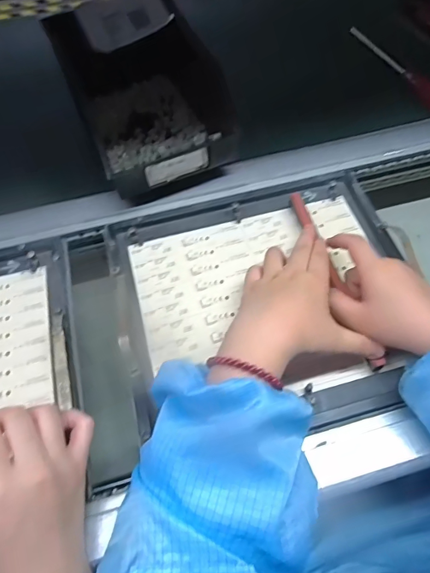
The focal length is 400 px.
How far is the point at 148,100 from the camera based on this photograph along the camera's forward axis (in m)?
0.545

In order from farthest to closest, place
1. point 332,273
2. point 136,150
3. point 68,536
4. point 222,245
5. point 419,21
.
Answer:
point 419,21 → point 136,150 → point 222,245 → point 332,273 → point 68,536

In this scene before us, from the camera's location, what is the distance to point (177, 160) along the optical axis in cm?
43.2

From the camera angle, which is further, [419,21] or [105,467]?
[419,21]

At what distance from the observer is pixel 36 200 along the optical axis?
77.2 cm

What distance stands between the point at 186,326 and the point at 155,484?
166mm

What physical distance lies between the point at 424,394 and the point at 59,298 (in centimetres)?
34.9

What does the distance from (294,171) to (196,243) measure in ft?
0.549

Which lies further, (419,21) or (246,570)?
(419,21)

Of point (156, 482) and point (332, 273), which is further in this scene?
point (332, 273)

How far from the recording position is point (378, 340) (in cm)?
34.3

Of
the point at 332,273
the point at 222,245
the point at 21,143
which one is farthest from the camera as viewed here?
the point at 21,143

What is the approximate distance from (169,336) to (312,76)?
0.623 meters

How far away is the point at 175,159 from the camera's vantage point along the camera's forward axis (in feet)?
1.414

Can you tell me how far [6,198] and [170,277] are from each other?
47.5 centimetres

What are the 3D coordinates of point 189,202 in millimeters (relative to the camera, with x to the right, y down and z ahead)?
(-31, -102, 482)

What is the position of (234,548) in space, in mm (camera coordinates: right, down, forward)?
(12, 160, 242)

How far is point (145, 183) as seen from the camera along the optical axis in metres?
0.435

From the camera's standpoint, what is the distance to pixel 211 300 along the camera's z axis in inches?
16.24

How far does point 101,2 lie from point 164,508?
52.2cm

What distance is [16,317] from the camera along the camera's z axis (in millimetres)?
413

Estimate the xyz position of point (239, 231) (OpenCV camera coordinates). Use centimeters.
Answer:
(2.8, -6.3, 45.7)

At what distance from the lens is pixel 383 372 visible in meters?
0.374
